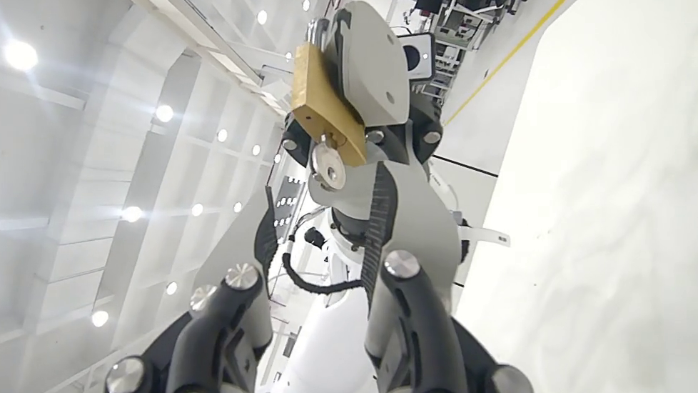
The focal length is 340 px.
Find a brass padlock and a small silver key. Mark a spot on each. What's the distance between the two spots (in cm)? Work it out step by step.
Brass padlock: pixel (324, 93), depth ≈ 17.1 cm
Small silver key: pixel (330, 171), depth ≈ 17.5 cm
Difference across the image ≈ 3.8 cm
Depth difference = 17.5 − 17.1 = 0.4 cm
Straight-line distance = √(difference across the image² + depth difference²) = √(3.8² + 0.4²) = 3.8 cm
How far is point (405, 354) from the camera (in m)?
0.081
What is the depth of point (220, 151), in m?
6.163
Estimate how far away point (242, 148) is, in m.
6.693
